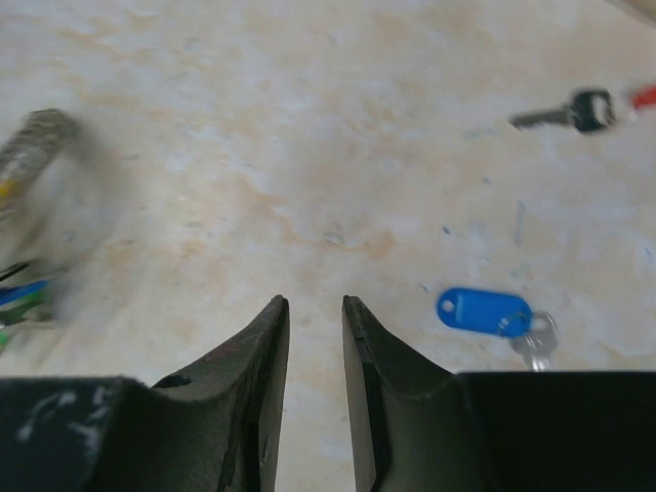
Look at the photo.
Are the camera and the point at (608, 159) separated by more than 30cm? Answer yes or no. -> no
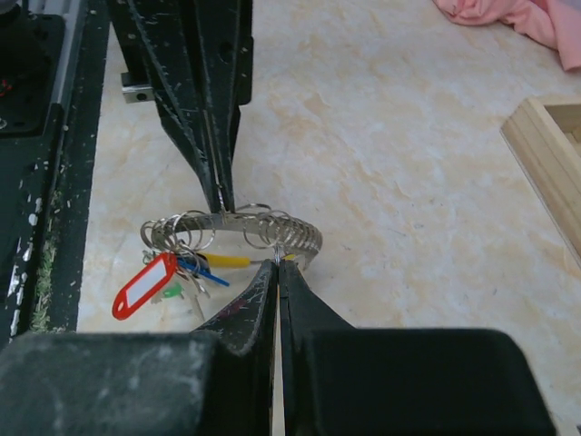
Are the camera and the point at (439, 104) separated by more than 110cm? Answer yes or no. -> no
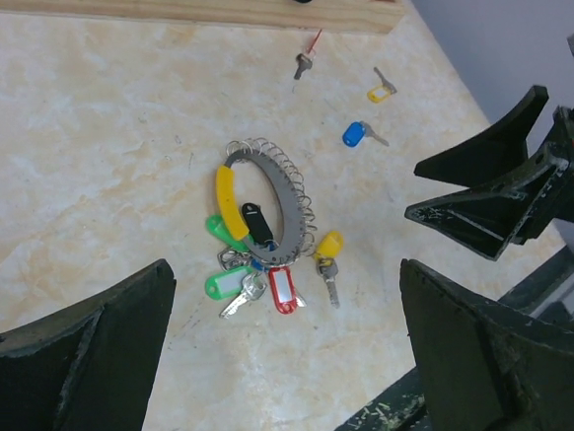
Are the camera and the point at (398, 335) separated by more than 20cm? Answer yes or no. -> yes
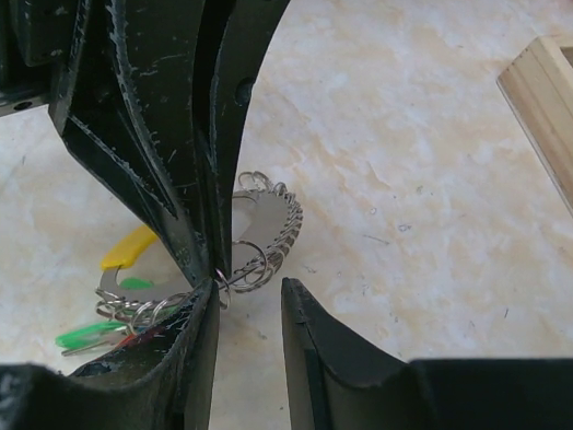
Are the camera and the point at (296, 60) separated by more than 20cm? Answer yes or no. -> yes
